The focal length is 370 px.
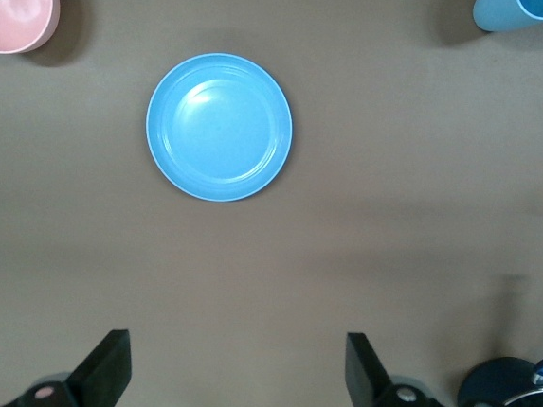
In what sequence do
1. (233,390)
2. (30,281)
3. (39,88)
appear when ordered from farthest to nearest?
(233,390) > (30,281) > (39,88)

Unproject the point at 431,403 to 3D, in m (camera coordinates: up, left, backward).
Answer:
(-0.057, -0.045, -0.103)

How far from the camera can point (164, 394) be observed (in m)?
0.615

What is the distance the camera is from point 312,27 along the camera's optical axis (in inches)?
19.67

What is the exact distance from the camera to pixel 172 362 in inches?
23.72

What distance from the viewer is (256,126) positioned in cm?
51.8

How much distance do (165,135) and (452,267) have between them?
481 millimetres

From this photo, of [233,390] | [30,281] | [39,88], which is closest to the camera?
[39,88]

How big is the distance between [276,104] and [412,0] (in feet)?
0.754

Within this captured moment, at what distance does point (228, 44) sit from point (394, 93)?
9.48 inches

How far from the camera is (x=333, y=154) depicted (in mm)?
536

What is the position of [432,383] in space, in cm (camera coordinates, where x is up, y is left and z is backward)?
(-31.0, -27.6, -62.4)

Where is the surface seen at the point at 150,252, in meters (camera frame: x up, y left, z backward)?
(-0.075, 0.187, -0.560)

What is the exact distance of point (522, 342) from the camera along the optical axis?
24.03 inches

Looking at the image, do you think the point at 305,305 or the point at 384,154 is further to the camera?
the point at 305,305

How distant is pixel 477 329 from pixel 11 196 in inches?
30.03

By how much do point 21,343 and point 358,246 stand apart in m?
0.570

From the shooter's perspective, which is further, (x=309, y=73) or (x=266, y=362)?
(x=266, y=362)

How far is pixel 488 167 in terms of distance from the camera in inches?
21.47

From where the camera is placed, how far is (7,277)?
56.4 cm

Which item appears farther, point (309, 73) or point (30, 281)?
point (30, 281)

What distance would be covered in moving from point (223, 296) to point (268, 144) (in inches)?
9.82

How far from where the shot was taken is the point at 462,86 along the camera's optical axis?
1.707 feet
